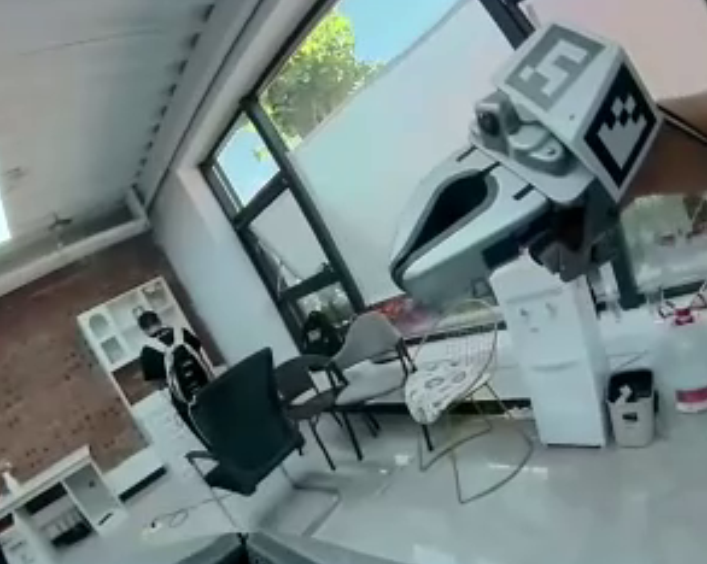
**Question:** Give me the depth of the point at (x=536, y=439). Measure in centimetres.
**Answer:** 184.2 centimetres, roughly.

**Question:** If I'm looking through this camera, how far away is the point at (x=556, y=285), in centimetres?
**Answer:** 151.8 centimetres.

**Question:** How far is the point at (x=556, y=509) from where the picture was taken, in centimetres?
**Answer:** Approximately 133.5 centimetres.

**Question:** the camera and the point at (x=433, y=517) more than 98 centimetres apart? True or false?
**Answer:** true

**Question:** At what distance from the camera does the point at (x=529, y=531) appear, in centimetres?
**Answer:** The depth is 128.0 centimetres.

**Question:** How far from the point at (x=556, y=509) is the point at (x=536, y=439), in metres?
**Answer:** 0.528 metres

